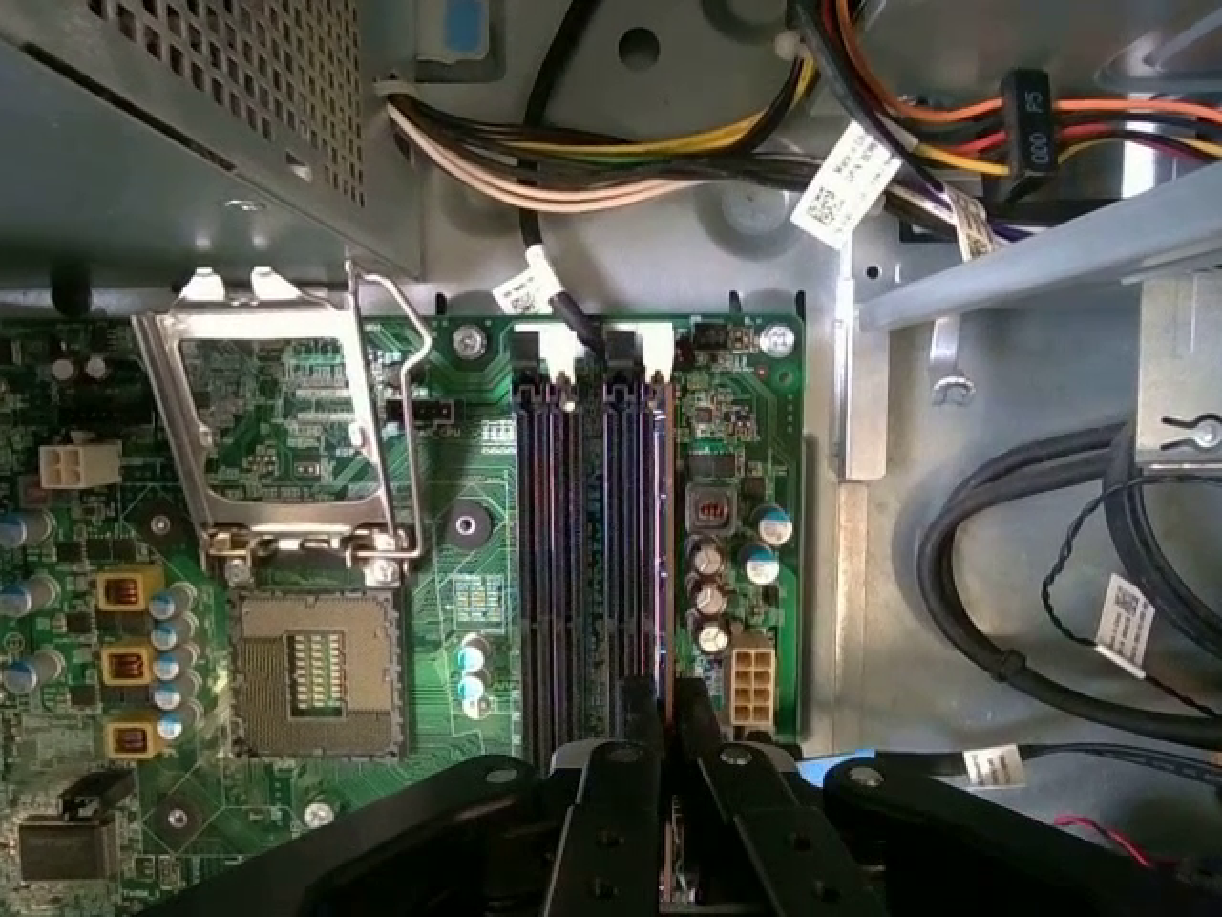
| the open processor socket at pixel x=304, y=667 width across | 39 mm |
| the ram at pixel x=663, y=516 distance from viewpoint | 171 mm |
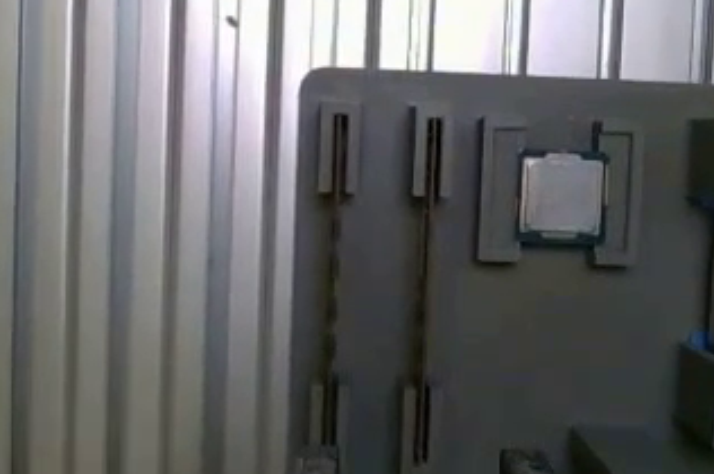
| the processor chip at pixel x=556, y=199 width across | 32 mm |
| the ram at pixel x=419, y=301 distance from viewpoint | 363 mm |
